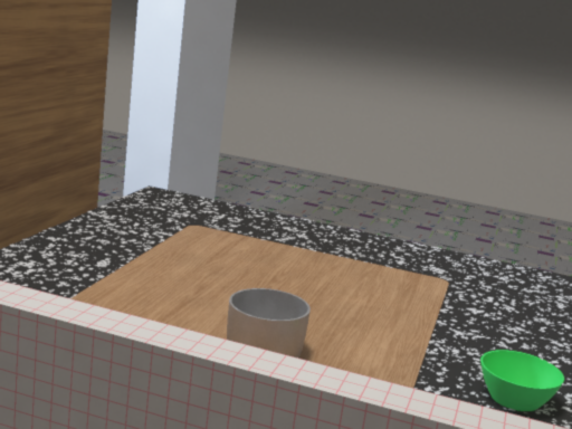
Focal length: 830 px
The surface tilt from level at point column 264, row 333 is 89 deg.
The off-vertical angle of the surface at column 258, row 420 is 0 deg.
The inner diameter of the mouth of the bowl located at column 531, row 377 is 81 mm.
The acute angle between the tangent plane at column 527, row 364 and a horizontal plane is 69 deg.
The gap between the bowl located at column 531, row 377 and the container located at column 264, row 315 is 185 mm.
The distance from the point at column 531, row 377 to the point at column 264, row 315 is 297 mm.
